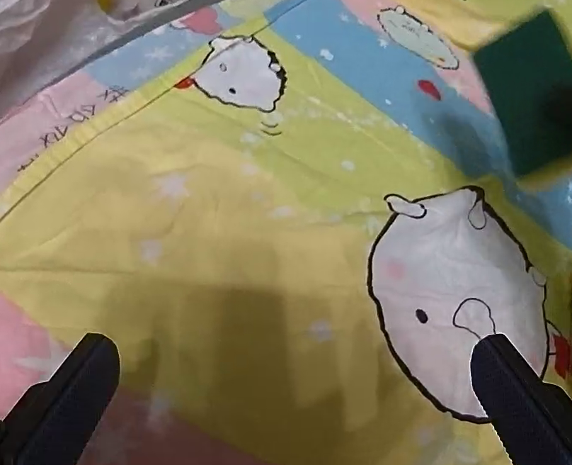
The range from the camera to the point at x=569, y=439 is 6.2 cm.
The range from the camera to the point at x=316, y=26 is 31.7 cm.
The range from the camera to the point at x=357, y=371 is 18.2 cm.
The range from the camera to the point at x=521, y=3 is 43.4 cm.
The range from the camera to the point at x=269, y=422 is 15.4 cm.
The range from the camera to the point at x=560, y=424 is 6.6 cm.
